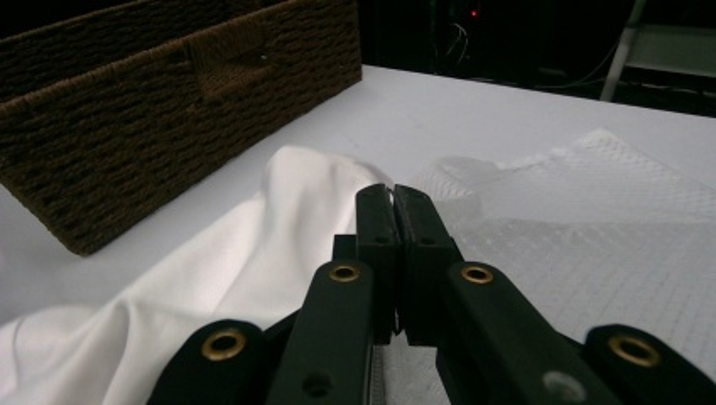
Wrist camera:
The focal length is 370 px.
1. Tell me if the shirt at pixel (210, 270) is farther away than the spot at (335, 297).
yep
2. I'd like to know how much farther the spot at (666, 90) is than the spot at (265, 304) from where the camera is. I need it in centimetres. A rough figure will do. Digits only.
116
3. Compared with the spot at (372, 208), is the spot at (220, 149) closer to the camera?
nope
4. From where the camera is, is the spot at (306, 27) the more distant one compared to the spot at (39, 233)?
yep
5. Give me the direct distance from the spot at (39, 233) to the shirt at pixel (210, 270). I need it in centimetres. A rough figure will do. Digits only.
20
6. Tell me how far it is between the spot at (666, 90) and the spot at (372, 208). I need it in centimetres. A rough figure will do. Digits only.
176
